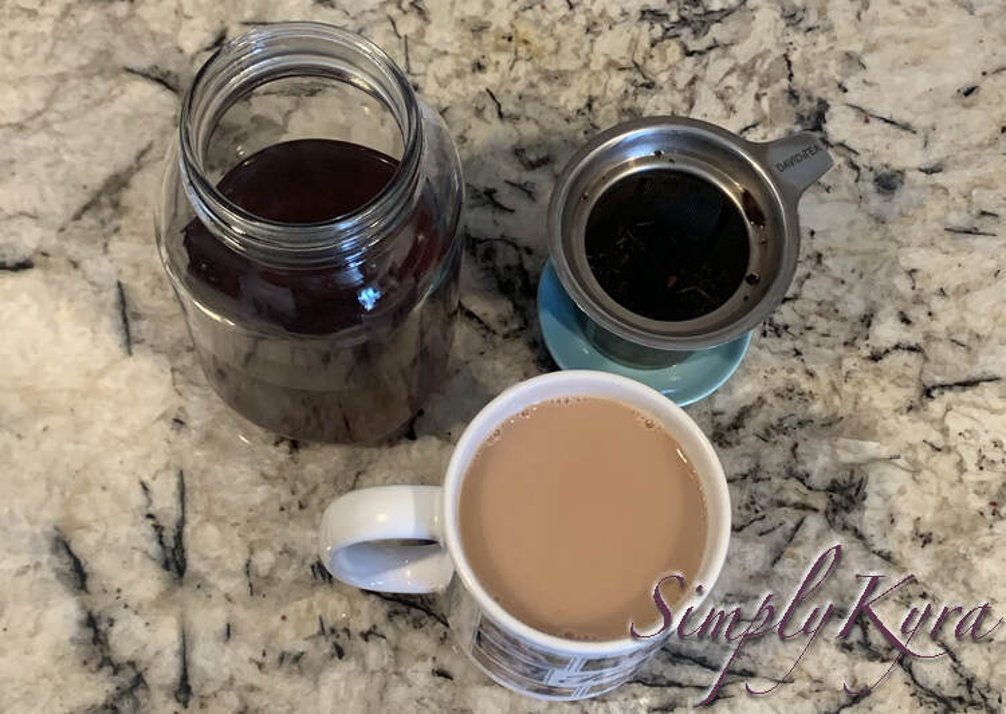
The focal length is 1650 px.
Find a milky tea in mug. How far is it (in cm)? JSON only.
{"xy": [581, 517], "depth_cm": 47.1}
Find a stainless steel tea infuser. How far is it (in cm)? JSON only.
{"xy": [726, 171], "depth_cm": 55.8}
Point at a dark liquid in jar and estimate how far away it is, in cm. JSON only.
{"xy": [323, 309], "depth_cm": 48.6}
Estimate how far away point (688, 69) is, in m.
0.621
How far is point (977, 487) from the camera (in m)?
0.570
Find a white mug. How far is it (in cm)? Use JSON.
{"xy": [454, 576], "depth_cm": 47.5}
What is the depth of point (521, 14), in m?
0.626
